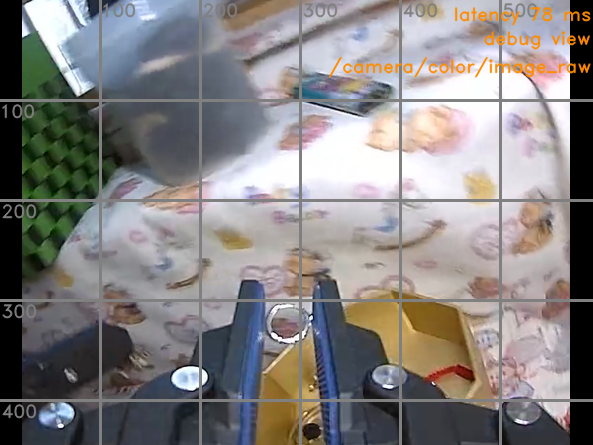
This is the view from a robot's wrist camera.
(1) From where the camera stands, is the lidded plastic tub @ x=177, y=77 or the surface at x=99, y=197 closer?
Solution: lidded plastic tub @ x=177, y=77
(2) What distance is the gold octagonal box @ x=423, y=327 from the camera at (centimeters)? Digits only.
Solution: 25
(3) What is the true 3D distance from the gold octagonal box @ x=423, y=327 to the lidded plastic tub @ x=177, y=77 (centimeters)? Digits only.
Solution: 20
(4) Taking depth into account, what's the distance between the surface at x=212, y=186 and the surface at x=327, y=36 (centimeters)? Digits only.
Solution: 13
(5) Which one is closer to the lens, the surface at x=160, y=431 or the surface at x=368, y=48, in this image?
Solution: surface at x=160, y=431
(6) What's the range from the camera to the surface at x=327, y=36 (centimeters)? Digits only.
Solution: 27
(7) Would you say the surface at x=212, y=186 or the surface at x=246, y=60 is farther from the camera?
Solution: surface at x=246, y=60
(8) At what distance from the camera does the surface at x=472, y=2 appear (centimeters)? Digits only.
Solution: 24
